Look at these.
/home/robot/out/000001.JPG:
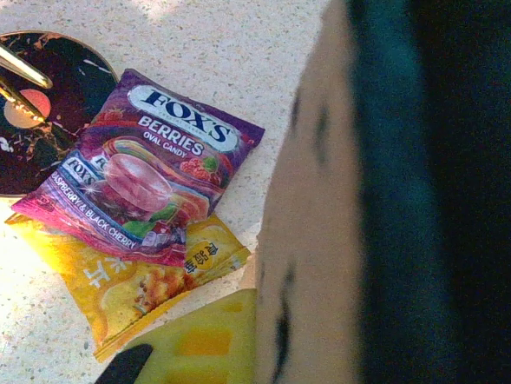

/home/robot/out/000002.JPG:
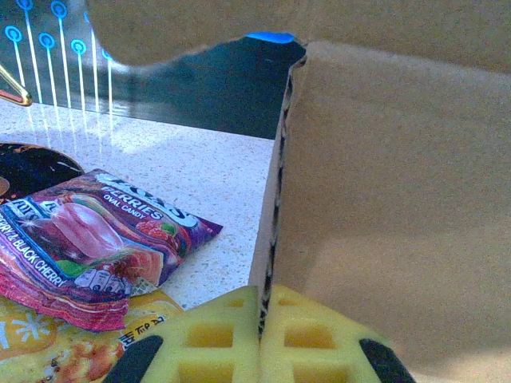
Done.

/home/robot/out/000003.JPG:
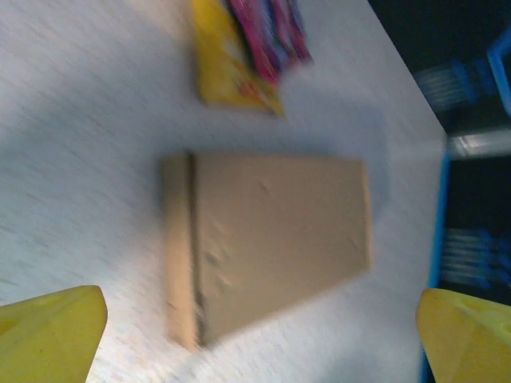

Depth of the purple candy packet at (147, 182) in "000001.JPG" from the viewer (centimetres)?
24.8 centimeters

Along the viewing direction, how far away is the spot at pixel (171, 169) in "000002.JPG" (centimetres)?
37.3 centimeters

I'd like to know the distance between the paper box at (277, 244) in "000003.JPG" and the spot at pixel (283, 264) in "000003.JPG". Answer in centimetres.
2.3 centimeters

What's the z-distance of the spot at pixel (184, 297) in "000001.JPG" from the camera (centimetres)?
28.2 centimeters

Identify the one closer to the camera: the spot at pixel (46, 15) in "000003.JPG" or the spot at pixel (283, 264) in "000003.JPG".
the spot at pixel (46, 15) in "000003.JPG"

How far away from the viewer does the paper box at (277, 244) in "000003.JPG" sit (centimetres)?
30.3 centimeters

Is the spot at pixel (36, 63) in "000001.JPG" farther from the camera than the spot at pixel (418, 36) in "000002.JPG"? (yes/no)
yes

